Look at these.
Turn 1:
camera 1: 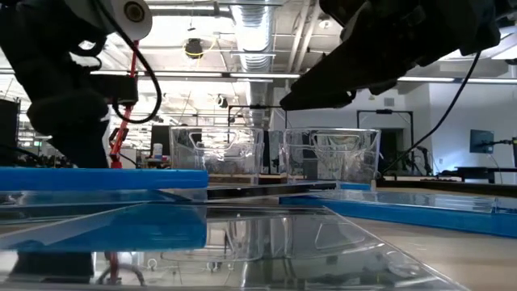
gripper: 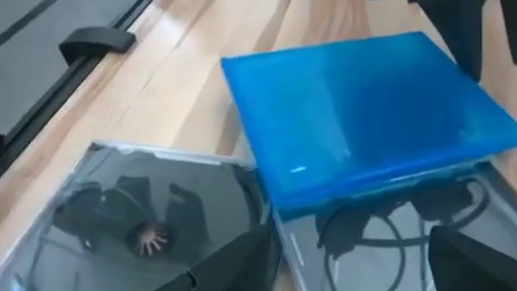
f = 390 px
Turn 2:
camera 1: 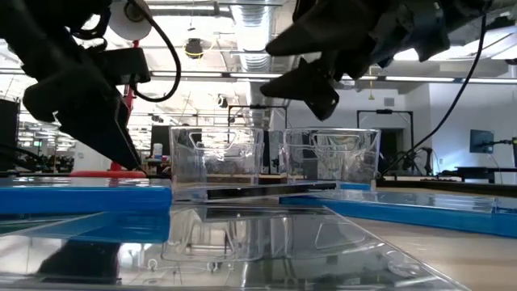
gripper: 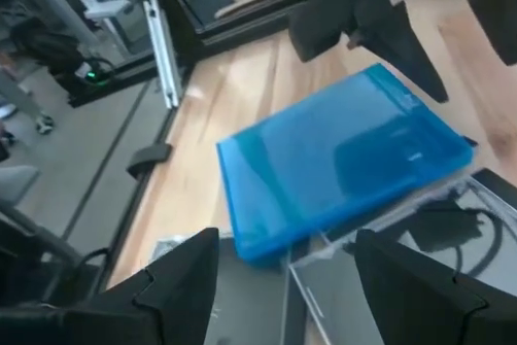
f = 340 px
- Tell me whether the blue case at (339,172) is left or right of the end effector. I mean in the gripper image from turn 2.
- Right, that's it.
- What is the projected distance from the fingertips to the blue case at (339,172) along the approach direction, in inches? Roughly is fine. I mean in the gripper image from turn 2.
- Approximately 5 inches.
